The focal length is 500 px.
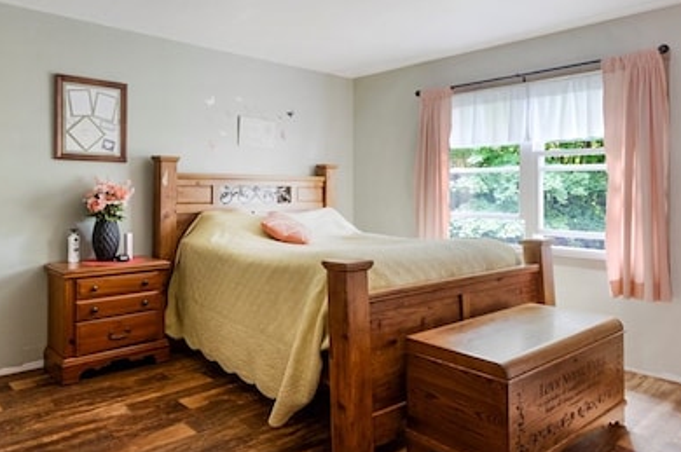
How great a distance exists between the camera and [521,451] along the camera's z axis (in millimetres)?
1977

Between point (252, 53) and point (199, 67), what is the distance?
50cm

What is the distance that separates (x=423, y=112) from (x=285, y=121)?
1265 mm

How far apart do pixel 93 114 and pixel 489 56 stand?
10.2ft

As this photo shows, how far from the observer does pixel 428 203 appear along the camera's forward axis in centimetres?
445

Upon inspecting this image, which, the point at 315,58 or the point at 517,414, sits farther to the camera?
the point at 315,58

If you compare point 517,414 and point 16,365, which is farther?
point 16,365

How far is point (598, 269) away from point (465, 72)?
1885mm

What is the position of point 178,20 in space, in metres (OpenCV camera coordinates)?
(-1.13, -1.44, 3.35)

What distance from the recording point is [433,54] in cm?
436

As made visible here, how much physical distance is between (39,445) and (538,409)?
222 cm

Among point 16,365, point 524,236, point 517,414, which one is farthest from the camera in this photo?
point 524,236

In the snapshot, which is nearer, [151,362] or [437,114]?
[151,362]

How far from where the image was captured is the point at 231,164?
4217 mm

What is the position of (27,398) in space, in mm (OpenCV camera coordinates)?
(-1791, 981, 2802)

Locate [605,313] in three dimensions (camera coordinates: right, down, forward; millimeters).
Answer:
(1805, 591, 3557)

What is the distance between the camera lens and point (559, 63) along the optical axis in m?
3.68

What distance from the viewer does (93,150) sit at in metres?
3.43

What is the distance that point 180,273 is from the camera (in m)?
3.66

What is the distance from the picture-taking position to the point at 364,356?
6.99ft

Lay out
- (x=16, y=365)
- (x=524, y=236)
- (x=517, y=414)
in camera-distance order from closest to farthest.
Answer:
(x=517, y=414) → (x=16, y=365) → (x=524, y=236)

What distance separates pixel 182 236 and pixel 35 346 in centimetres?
121

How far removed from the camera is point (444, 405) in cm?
213
